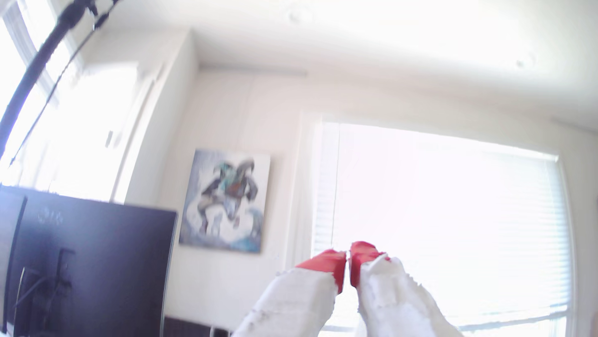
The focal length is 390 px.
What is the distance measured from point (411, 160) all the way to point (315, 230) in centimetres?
36.6

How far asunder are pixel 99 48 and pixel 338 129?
867mm

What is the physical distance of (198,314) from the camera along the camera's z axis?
0.88m

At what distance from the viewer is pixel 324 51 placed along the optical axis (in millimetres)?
1133

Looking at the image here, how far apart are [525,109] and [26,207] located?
5.241ft

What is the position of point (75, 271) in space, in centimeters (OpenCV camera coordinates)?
(-42.3, 16.9, 53.3)

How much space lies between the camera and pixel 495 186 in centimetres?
111.8

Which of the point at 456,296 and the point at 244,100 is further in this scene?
the point at 244,100

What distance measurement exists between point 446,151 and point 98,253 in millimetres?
1016

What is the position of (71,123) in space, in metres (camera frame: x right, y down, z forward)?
(-0.733, -0.160, 0.927)

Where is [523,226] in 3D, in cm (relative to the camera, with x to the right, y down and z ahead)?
(67.8, 16.3, 106.6)

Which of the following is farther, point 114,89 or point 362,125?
point 362,125

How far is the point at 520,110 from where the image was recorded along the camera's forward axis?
1256mm

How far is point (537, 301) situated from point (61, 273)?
1.27 m

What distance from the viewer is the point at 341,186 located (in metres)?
1.07

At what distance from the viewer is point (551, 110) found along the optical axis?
121.6 centimetres

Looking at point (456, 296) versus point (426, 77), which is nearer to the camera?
point (456, 296)

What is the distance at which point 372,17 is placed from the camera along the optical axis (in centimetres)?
100.4

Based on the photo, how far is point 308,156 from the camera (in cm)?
109.3

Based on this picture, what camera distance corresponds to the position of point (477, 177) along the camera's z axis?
1.12 m

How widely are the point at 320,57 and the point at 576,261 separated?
1.15m
